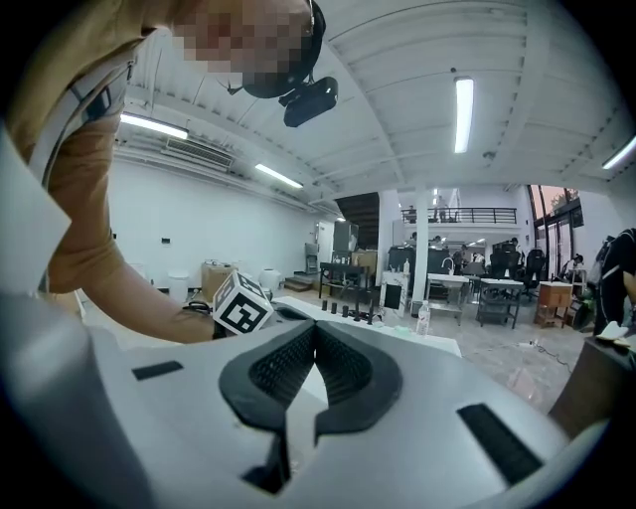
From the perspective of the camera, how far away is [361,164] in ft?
7.738

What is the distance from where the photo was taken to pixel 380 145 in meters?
2.040

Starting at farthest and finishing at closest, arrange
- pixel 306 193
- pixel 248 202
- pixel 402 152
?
pixel 306 193
pixel 248 202
pixel 402 152

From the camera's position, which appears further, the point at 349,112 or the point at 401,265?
the point at 401,265

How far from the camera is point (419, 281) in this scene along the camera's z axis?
95.98 inches

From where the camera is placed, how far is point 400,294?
2.294m

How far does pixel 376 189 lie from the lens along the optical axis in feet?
10.411

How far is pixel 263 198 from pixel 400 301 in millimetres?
4086

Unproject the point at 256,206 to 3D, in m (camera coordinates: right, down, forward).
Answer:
(-1.627, -1.196, 3.838)

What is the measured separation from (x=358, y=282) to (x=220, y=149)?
12.002ft

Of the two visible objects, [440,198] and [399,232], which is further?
[440,198]

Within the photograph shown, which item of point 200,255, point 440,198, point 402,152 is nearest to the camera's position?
point 402,152

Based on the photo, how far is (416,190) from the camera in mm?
2541

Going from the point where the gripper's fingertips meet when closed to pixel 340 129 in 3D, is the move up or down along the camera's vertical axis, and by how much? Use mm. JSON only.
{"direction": "up", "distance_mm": 1803}

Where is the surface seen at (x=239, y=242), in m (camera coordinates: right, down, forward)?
(-1.931, -0.209, 3.537)

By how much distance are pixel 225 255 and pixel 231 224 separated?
0.781 m

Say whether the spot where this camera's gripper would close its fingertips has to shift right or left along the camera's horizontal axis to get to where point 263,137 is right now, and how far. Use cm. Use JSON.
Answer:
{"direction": "left", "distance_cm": 86.2}

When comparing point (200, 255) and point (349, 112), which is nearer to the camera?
point (349, 112)

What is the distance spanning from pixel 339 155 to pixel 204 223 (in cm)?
314.6

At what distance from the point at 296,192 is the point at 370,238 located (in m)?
2.649

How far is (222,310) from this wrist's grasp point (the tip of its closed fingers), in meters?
0.152

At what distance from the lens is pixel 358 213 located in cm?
429.1

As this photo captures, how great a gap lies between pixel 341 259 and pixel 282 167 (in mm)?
2493

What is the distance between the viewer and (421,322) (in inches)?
29.93

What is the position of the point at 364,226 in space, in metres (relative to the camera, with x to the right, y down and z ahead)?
(1.466, -0.754, 4.530)

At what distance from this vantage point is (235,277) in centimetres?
21.4

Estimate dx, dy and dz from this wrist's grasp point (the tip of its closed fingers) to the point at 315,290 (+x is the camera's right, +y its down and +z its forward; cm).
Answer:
(-3.4, 104.3, 389.7)
